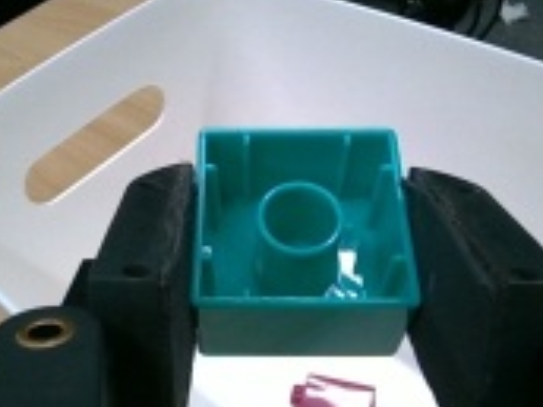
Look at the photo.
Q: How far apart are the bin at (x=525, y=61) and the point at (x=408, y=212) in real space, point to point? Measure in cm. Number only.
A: 17
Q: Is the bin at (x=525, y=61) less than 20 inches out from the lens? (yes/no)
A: yes
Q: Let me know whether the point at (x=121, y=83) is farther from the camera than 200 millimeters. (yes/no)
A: yes
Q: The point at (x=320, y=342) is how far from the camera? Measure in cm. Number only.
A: 10
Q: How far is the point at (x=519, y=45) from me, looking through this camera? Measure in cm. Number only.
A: 163
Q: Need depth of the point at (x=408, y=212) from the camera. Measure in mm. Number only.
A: 101
